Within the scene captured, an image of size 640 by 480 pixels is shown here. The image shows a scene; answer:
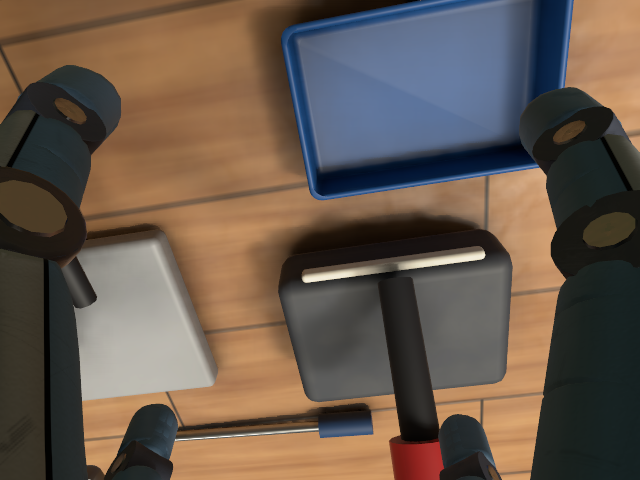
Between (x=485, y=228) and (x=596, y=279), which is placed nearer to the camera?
(x=596, y=279)

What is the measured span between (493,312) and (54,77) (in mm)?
272

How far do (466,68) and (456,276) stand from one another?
0.425 ft

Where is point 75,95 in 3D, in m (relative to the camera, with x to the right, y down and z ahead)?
(-0.054, -0.032, 0.090)

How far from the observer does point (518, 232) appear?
1.006ft

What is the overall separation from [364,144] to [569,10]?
5.04 inches

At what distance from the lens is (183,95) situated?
0.26 meters

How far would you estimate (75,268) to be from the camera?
0.25 m

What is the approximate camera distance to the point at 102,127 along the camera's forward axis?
9.1cm

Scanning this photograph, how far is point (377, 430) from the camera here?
1.358 feet

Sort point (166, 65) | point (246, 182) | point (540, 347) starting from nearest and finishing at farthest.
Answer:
point (166, 65), point (246, 182), point (540, 347)

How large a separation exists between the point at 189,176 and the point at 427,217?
0.17 m

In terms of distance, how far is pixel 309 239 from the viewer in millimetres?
312

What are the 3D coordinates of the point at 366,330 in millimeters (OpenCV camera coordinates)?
(33, 64, 289)

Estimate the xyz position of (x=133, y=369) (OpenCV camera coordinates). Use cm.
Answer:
(-15.8, 11.0, 34.9)

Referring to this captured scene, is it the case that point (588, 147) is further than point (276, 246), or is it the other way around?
point (276, 246)

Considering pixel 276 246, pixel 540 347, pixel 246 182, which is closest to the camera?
pixel 246 182

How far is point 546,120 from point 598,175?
0.093 feet

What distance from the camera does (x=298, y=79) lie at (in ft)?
0.81

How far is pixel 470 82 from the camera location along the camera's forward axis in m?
0.25

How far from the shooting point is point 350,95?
0.849ft

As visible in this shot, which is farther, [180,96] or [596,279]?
[180,96]

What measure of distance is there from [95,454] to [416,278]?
0.40 m
